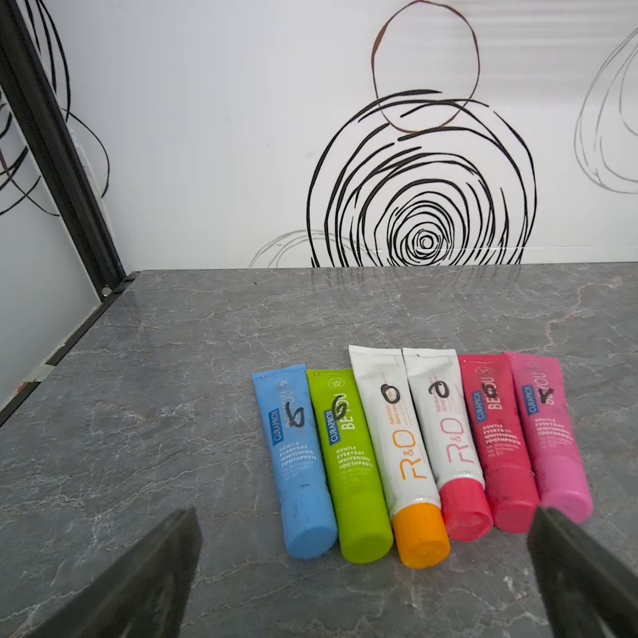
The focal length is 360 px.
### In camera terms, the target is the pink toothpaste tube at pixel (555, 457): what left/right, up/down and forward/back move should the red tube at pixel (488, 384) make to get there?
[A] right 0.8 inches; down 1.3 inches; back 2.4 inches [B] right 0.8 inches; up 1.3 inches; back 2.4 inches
A

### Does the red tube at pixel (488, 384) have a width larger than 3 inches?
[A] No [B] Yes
A

